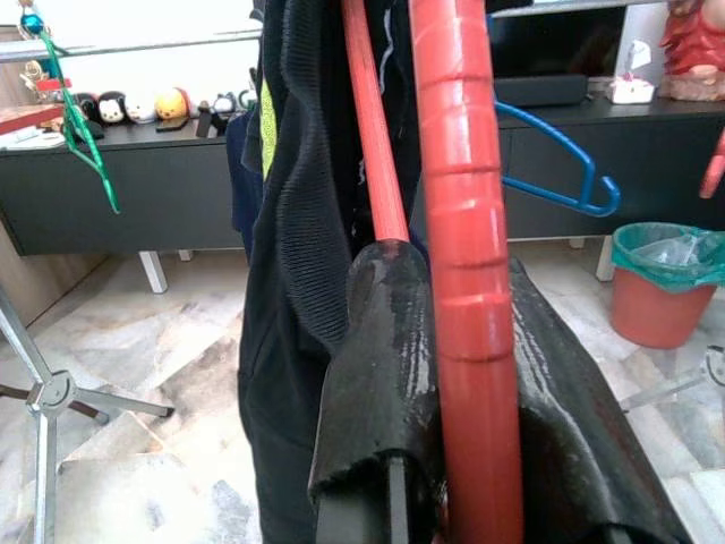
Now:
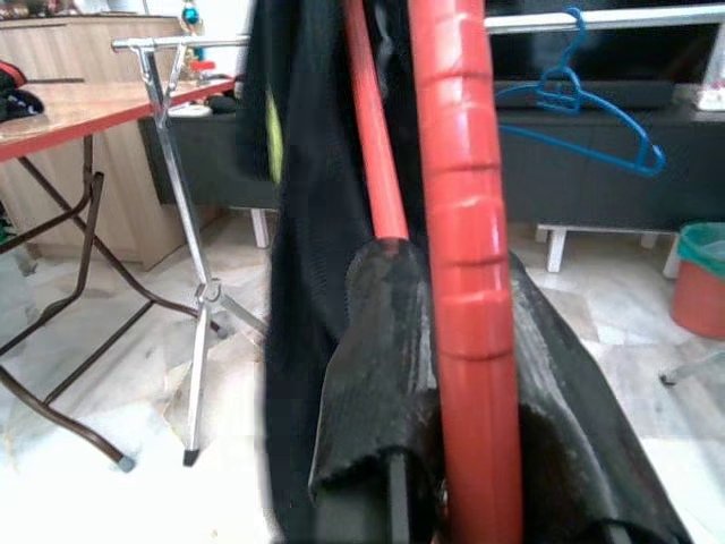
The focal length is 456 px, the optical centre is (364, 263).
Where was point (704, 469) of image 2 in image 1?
hidden
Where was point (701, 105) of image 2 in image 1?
[616, 99]
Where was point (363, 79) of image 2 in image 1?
moved
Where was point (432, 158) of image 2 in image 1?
on the gripper
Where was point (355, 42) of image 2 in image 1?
moved
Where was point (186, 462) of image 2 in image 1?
out of view
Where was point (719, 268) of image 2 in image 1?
[656, 275]
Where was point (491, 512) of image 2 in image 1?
on the gripper
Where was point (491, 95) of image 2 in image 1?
on the gripper
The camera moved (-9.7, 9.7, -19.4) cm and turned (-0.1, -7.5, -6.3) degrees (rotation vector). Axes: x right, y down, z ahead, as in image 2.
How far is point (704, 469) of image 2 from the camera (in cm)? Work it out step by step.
Match in image 1: hidden, so can't triangulate
Depth ~ 91.7 cm
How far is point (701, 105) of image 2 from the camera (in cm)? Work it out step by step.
Match in image 1: (616, 99)
Lens distortion: small
Corrected for the turn = (616, 99) rotated by (0.1, 7.5, 6.3) degrees = (719, 118)
Shift in x = 719 - 701 = 18 px
Pixels from centre = 719 - 364 = 355 px
Depth = (focal length * move right - pixels from centre * move ahead) / shift = (456 * (-9.7) - 355 * (-19.4)) / 18 = (-4423.2 - (-6887)) / 18 = 2463.8 / 18 = 136.9 cm
